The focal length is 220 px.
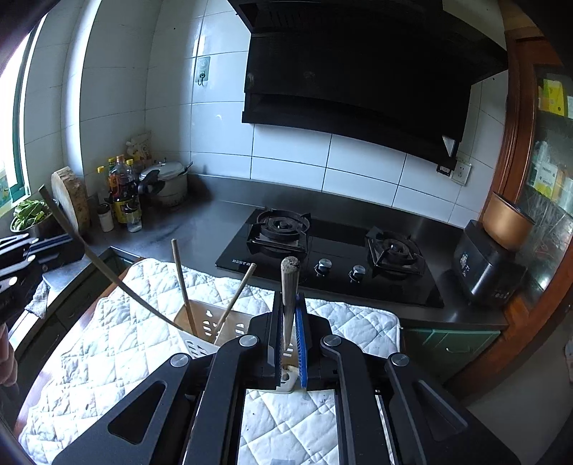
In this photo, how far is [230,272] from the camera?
2.025 ft

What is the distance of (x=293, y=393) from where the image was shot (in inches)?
12.93

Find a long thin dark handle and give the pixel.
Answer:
(100, 265)

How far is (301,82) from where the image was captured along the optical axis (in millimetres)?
636

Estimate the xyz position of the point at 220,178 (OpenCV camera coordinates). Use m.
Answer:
(-0.302, -0.305, 0.970)

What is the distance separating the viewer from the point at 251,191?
38.52 inches

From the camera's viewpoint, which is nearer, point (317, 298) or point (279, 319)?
point (279, 319)

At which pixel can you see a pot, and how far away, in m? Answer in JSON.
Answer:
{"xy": [167, 181], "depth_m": 0.820}

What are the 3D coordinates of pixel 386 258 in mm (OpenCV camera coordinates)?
(350, 50, 708)

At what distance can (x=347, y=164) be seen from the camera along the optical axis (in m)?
0.856

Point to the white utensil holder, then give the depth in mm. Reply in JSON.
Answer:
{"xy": [211, 331], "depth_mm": 340}

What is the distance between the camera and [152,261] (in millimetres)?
572

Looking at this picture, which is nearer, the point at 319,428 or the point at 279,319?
the point at 279,319

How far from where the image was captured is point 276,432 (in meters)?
0.262

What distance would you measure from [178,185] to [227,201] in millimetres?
251

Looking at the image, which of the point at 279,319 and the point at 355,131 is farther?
the point at 355,131

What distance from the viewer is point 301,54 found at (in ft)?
1.879

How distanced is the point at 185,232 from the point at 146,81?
2.958ft

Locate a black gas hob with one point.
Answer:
[322, 258]

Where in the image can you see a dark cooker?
(487, 267)

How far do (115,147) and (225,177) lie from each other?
60.2 cm

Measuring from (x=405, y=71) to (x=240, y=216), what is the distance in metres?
0.889
